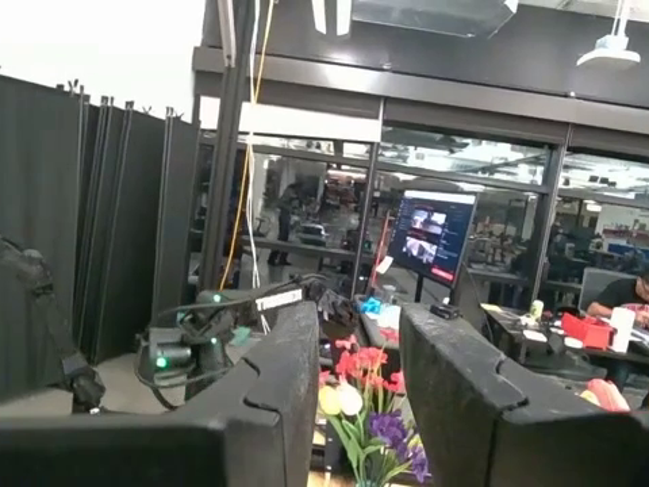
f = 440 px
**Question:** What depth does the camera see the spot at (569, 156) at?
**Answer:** 141.5 in.

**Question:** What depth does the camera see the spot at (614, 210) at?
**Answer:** 142.4 in.

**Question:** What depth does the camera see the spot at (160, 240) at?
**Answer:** 108.5 in.

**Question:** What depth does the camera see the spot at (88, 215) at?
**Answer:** 99.9 in.

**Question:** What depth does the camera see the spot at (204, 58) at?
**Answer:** 131.9 in.

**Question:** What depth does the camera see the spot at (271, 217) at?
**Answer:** 145.2 in.

